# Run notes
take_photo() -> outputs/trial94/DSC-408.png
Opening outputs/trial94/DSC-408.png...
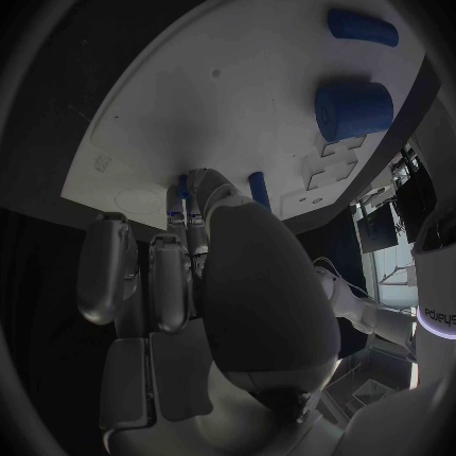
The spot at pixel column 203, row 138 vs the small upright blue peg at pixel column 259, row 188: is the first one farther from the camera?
no
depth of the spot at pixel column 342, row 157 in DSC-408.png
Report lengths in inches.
5.0 inches
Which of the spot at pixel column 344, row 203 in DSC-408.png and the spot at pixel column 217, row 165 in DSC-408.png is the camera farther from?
the spot at pixel column 344, row 203 in DSC-408.png
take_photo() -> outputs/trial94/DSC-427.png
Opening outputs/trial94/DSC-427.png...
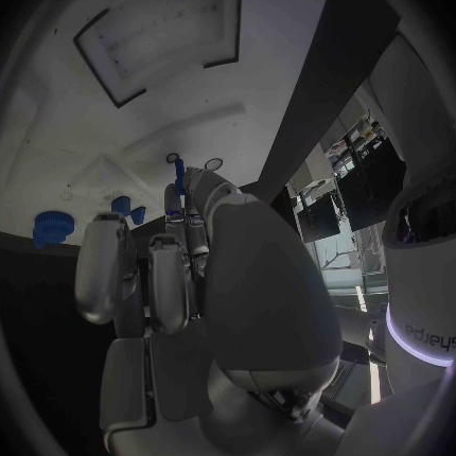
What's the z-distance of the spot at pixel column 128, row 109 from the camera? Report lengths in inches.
2.7 inches
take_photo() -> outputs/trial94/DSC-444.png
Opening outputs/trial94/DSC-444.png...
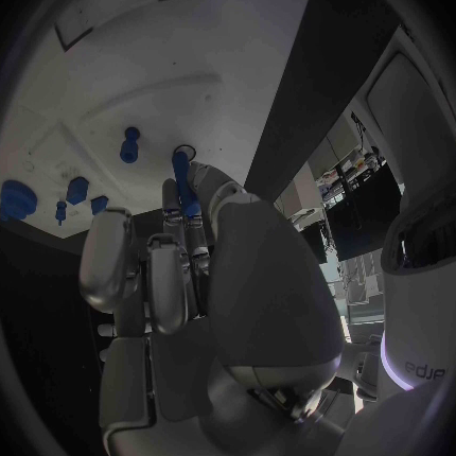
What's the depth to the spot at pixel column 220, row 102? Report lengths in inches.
3.8 inches
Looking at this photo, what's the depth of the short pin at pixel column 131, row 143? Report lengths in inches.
3.2 inches
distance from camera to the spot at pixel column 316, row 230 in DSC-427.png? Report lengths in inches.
59.2 inches
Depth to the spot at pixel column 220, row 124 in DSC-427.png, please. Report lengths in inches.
4.5 inches
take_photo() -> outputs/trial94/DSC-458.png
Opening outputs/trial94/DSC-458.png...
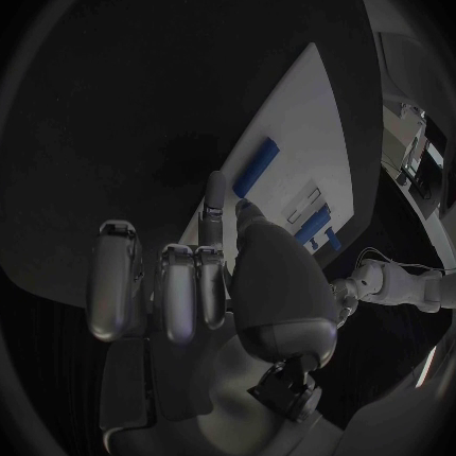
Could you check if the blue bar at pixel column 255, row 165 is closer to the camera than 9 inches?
yes
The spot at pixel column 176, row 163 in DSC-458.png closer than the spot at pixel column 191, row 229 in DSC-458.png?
yes
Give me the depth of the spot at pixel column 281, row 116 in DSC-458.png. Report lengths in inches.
4.2 inches
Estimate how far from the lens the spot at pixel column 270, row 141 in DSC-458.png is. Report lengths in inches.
4.3 inches
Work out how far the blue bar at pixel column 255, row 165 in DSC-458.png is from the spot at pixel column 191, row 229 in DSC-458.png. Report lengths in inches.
3.5 inches
